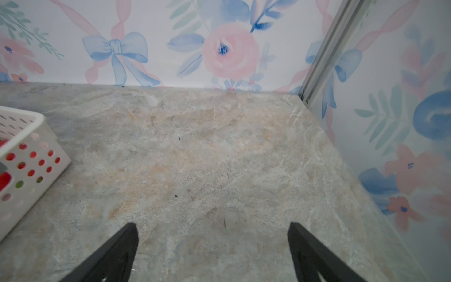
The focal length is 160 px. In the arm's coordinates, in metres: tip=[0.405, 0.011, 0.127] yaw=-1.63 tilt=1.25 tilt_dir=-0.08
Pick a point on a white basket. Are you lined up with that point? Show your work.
White basket: at (35, 160)
Going straight down, the gripper lands at: (208, 268)
Offset right in the image ≈ -0.222 m
Offset up in the image ≈ 0.090 m
Image right, in the arm's axes = (cos(yaw), sin(yaw)) = (cos(-1.63), sin(-1.63)) = (-0.059, -0.998)
Image up, in the arm's axes = (-sin(yaw), cos(yaw)) = (0.998, -0.059)
Move = offset right × image right + offset up × image up = -0.222 × (-0.059, -0.998) + 0.090 × (0.998, -0.059) = (0.103, 0.216) m
Target = tip + move = (0.405, 0.011) + (0.103, 0.216) = (0.508, 0.227) m
Length of the move = √(0.103² + 0.216²) = 0.239 m
Lined up (within 0.02 m)? 0.239 ≥ 0.02, so no
